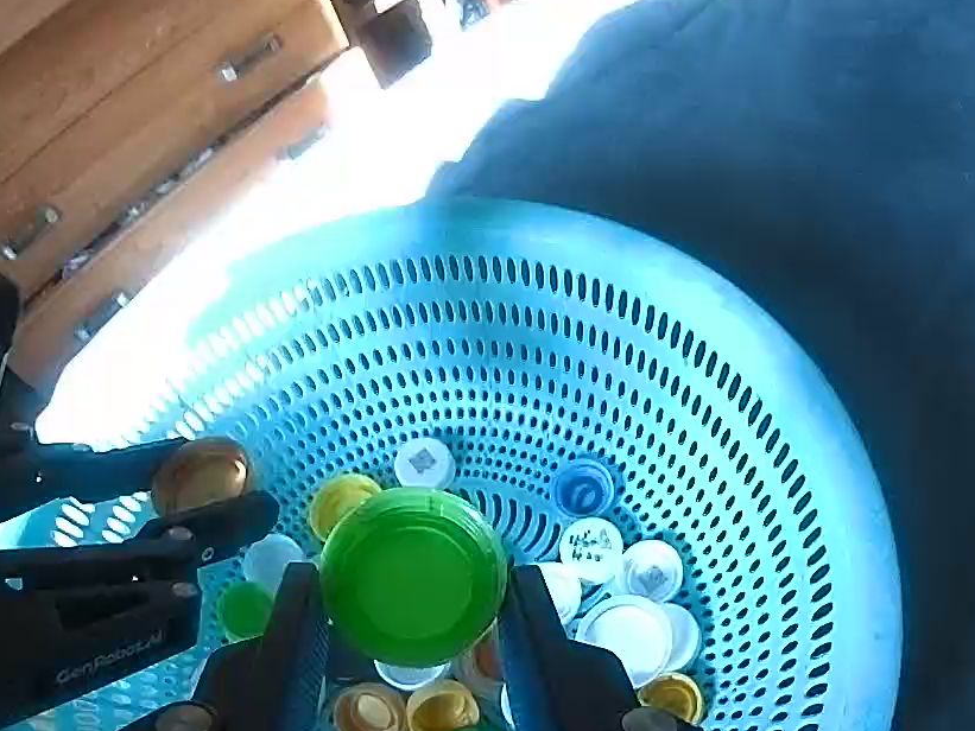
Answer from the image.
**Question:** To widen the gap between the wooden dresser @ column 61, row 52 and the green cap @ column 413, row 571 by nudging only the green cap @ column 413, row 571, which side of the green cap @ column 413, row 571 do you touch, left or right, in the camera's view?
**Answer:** Left

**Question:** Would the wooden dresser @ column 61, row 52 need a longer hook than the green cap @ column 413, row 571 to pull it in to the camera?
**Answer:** Yes

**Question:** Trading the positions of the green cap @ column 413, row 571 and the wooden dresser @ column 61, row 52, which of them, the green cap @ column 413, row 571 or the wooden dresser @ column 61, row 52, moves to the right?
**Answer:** The wooden dresser

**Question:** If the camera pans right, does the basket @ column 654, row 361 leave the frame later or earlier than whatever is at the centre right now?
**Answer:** Later

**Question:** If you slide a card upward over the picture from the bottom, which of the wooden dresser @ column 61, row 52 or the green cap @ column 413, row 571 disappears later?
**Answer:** The wooden dresser

